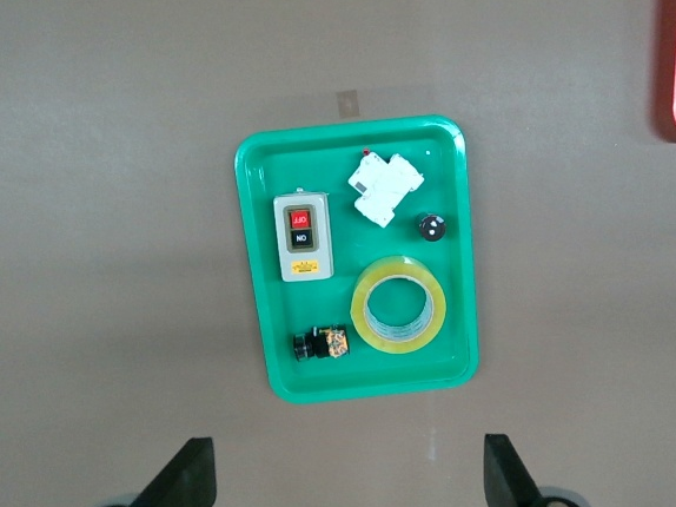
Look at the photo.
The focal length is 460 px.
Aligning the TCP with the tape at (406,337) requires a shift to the right.
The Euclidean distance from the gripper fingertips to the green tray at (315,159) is 43 centimetres.
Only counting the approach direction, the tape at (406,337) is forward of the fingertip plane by 39 centimetres.
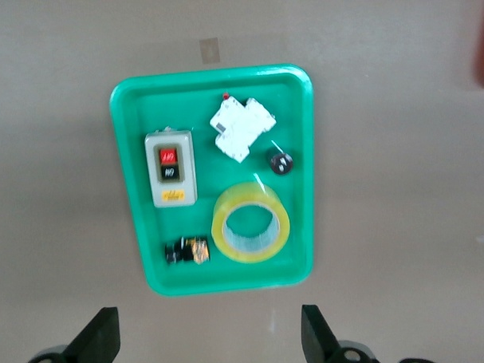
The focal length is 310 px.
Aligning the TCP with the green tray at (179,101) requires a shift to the left.
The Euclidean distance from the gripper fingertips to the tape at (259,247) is 31 centimetres.
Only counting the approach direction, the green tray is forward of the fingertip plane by 27 centimetres.
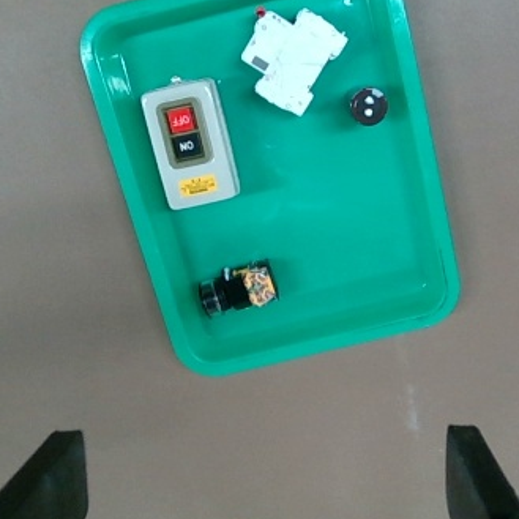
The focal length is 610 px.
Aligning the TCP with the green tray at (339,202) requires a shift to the right.
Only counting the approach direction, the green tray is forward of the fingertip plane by 39 centimetres.
